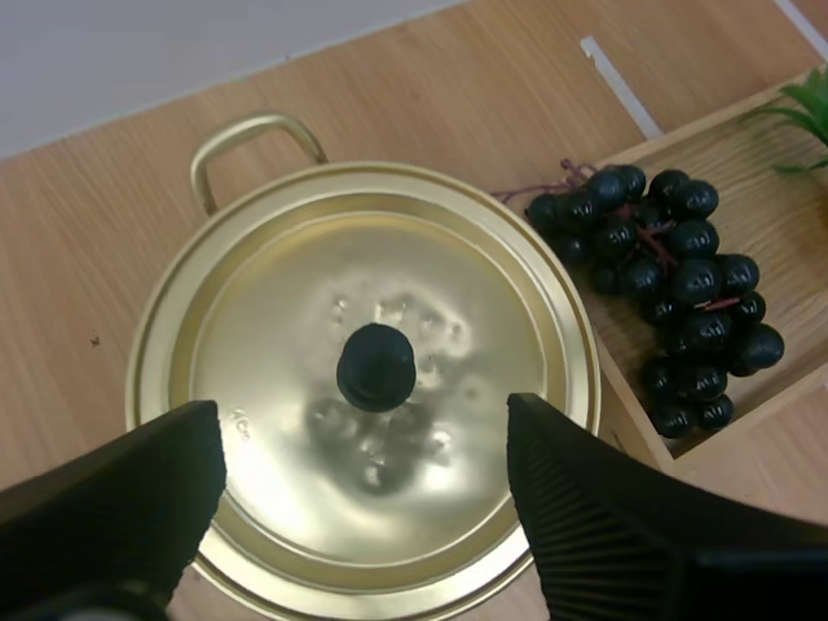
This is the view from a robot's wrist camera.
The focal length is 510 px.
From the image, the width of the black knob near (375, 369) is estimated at 2.5 centimeters.
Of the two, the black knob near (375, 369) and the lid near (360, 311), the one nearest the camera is the black knob.
